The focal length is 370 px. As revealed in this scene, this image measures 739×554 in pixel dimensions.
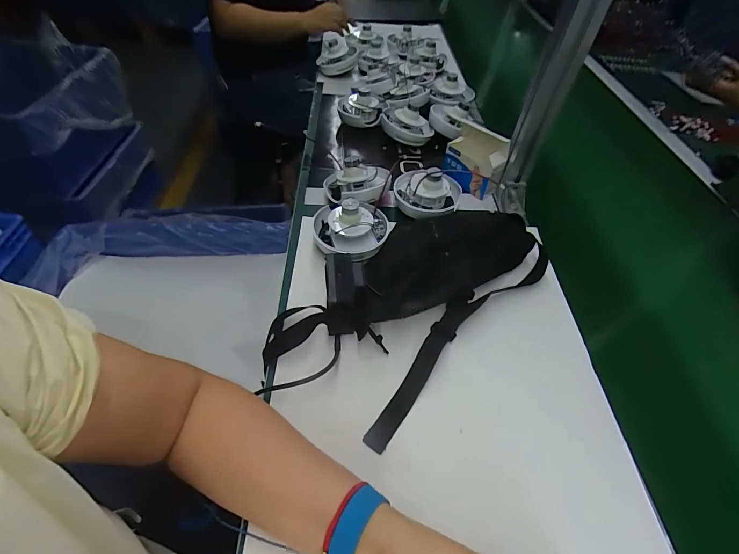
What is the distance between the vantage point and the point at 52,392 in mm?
214

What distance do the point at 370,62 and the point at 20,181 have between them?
1.036 metres

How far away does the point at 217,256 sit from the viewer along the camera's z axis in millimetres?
818

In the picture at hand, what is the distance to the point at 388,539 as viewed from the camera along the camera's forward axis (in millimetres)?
248

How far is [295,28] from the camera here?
2.862ft

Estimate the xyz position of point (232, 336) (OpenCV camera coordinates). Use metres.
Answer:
(-0.324, 0.142, 0.887)

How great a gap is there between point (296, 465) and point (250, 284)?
601 mm

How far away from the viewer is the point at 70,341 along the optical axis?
23.5 centimetres

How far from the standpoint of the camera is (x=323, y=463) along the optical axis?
29.9 centimetres

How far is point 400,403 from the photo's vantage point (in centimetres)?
40.3

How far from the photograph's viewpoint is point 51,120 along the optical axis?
0.962 meters

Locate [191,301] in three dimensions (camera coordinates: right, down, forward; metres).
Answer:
(-0.410, 0.058, 0.863)

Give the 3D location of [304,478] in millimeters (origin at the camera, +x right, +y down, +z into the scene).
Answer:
(-49, 153, 284)

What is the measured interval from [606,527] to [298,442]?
29.8 cm

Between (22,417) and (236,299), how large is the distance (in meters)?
0.671

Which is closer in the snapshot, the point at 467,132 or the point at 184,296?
the point at 467,132

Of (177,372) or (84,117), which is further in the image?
(84,117)

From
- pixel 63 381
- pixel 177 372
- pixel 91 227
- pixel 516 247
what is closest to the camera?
pixel 63 381

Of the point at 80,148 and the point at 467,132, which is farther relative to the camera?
the point at 80,148

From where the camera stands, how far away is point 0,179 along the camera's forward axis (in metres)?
1.063

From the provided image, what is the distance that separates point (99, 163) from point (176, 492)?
3.956 ft

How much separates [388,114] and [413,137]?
6.5 centimetres

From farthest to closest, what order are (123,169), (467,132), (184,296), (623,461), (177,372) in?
(123,169)
(184,296)
(467,132)
(623,461)
(177,372)
